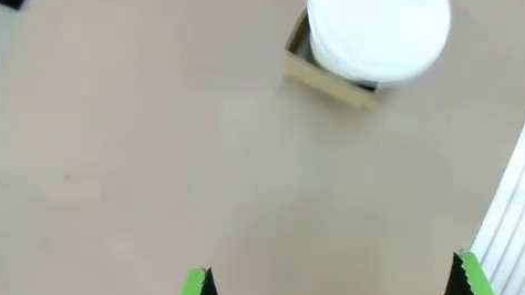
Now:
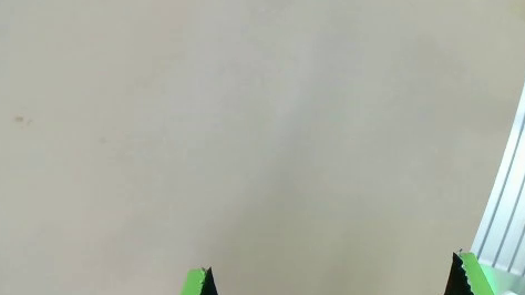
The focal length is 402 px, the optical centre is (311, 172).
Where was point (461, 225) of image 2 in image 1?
[431, 290]
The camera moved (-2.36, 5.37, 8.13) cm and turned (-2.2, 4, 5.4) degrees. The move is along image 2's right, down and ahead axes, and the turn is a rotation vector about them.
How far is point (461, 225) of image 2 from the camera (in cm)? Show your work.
Same point in image 1: (431, 290)
Lens distortion: too large to triangulate
Depth by eye: about 35.3 cm
